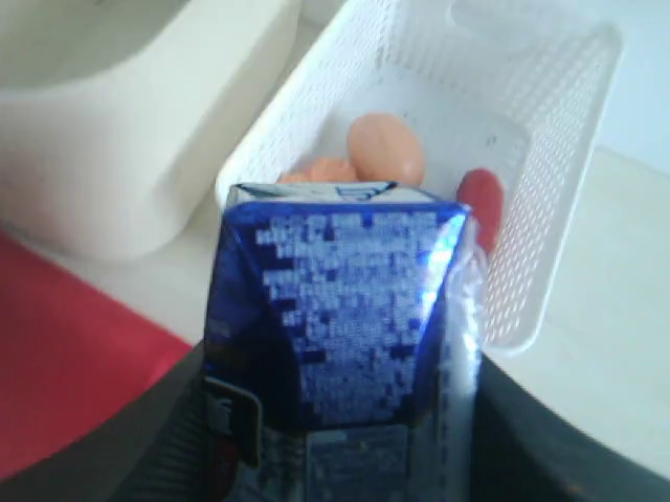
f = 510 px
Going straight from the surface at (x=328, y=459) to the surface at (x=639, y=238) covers thirty-three centimetres.
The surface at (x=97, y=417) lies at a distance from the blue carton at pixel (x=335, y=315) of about twenty-two centimetres.
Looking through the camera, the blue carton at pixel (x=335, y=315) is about eight centimetres away.
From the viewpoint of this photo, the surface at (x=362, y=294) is eight centimetres away.
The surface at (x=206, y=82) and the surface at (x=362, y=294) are eighteen centimetres apart.
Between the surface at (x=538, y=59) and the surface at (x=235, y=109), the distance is nineteen centimetres.
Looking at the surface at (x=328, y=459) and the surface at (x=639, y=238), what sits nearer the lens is the surface at (x=328, y=459).
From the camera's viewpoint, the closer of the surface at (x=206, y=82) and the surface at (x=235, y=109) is the surface at (x=206, y=82).
